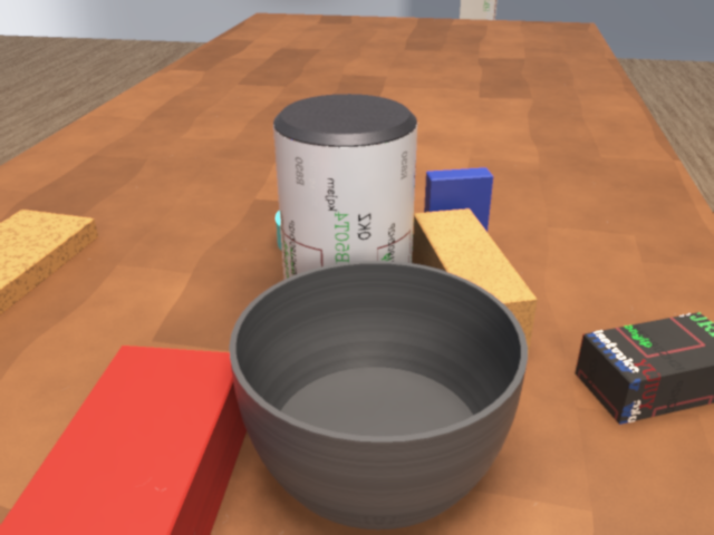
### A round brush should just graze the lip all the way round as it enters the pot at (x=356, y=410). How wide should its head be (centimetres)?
11.0

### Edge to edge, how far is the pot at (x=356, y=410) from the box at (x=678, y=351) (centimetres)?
5.3

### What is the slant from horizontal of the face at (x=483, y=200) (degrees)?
90

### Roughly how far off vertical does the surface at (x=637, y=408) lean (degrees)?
0

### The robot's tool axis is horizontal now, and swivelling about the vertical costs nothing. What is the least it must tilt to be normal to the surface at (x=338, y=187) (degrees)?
0

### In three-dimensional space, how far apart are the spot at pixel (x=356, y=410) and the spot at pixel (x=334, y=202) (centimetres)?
10.1

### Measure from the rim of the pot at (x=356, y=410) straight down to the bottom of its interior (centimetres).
5.3

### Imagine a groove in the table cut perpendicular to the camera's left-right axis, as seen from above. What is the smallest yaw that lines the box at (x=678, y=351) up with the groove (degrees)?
74

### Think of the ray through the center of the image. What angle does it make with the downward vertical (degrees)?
59

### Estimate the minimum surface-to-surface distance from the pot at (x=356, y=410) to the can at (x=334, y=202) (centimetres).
2.9

